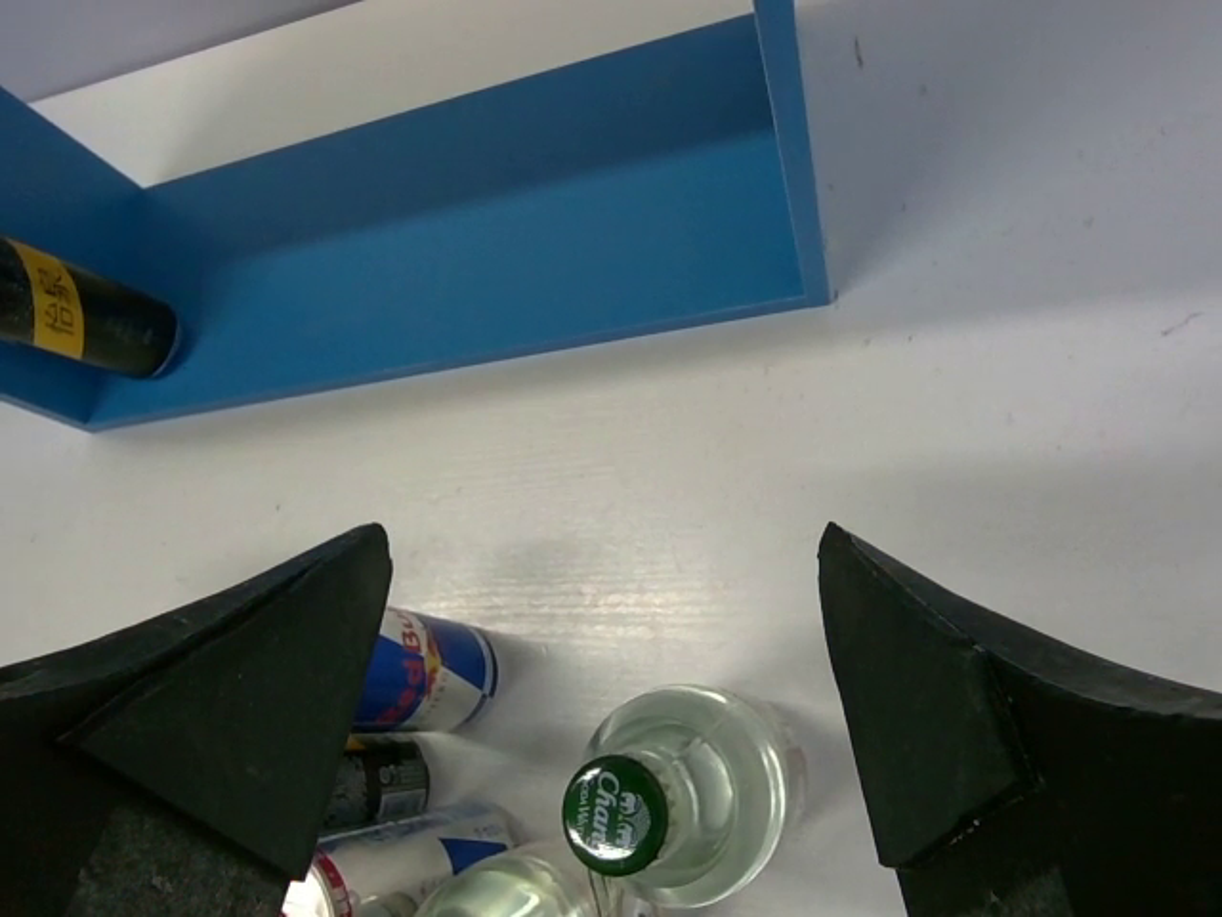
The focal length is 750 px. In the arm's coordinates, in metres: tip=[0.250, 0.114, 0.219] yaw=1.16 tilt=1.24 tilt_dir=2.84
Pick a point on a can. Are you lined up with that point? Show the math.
Can: pixel (434, 669)
Spot straight below the gripper: (773, 647)
Offset right in the picture ≈ -0.135 m
Offset up in the picture ≈ -0.012 m
Picture right, in the arm's axes = (cos(yaw), sin(yaw)) = (cos(1.16), sin(1.16)) = (0.399, 0.917)
Picture up, in the arm's axes = (-sin(yaw), cos(yaw)) = (-0.917, 0.399)
Move = offset right · picture right + offset up · picture up = -0.135 · (0.399, 0.917) + (-0.012) · (-0.917, 0.399) = (-0.043, -0.129) m
Goal = tip + move = (0.250, 0.114) + (-0.043, -0.129) = (0.207, -0.015) m
Distance to move = √((-0.043)² + (-0.129)²) = 0.136 m
Lined up (within 0.02 m)? 0.136 ≥ 0.02, so no
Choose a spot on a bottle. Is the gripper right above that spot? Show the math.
Bottle: pixel (684, 793)
Spot straight below the gripper: (773, 647)
Offset right in the picture ≈ -0.001 m
Offset up in the picture ≈ -0.050 m
Picture right, in the arm's axes = (cos(yaw), sin(yaw)) = (cos(1.16), sin(1.16)) = (0.399, 0.917)
Picture up, in the arm's axes = (-sin(yaw), cos(yaw)) = (-0.917, 0.399)
Move = offset right · picture right + offset up · picture up = -0.001 · (0.399, 0.917) + (-0.050) · (-0.917, 0.399) = (0.045, -0.021) m
Goal = tip + move = (0.250, 0.114) + (0.045, -0.021) = (0.295, 0.093) m
Distance to move = √(0.045² + (-0.021)²) = 0.050 m
Lined up (within 0.02 m)? 0.050 ≥ 0.02, so no
